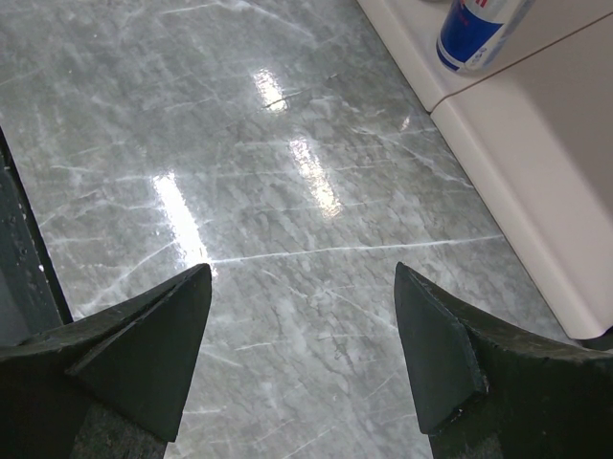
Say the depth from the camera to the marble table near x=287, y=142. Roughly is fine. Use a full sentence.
In camera coordinates, the marble table near x=287, y=142 has a depth of 0.35 m.
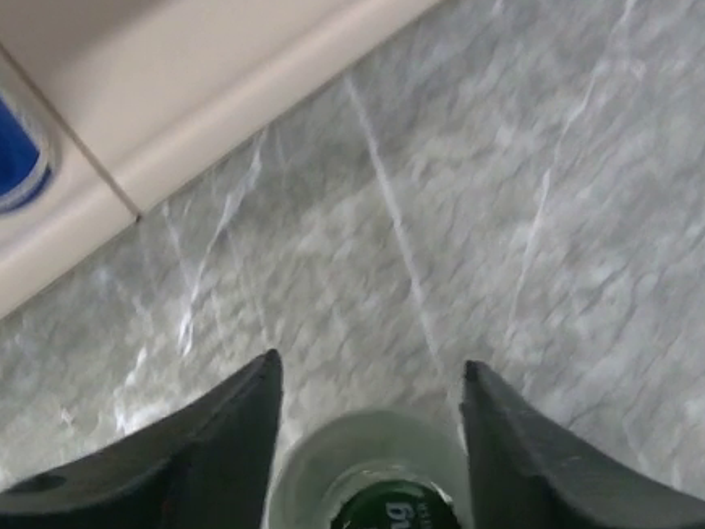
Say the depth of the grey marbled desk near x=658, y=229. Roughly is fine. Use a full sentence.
In camera coordinates, the grey marbled desk near x=658, y=229 has a depth of 0.32 m.
